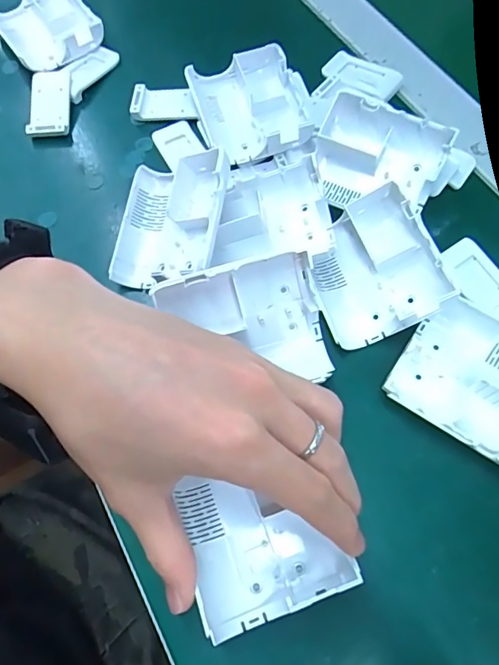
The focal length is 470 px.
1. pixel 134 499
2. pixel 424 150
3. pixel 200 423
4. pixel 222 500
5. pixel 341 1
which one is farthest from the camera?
pixel 341 1

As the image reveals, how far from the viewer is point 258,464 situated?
0.527 ft

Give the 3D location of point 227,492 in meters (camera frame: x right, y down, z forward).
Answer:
(-0.010, 0.077, 0.226)

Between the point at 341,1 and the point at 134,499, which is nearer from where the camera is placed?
the point at 134,499

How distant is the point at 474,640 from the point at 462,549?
0.122ft

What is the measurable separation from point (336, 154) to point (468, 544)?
0.240m

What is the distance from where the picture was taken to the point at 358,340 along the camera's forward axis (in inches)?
10.44

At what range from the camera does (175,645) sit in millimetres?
219

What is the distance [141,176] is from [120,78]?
0.417ft

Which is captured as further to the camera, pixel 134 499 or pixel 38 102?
pixel 38 102

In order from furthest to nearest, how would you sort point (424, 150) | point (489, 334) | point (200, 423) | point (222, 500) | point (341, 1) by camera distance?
point (341, 1)
point (424, 150)
point (489, 334)
point (222, 500)
point (200, 423)

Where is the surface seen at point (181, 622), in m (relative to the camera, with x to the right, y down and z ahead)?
(-0.032, 0.138, 0.224)

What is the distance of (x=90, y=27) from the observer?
35.8 centimetres

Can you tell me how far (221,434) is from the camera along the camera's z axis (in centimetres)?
15.7

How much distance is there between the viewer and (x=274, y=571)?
214mm

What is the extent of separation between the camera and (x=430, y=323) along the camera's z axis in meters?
0.265

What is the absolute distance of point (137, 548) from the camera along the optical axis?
23.3 centimetres

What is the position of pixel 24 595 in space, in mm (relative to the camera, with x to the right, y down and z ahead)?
(-160, 187, 334)

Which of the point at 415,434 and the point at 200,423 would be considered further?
the point at 415,434

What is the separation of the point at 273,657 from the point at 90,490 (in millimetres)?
253

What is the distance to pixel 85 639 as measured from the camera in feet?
1.082

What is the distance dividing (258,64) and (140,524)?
31.3 cm

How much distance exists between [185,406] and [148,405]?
0.50 inches
